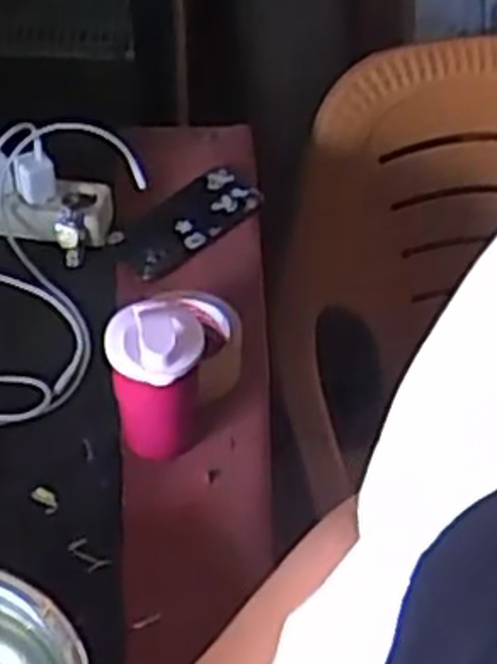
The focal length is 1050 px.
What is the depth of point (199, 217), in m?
1.09
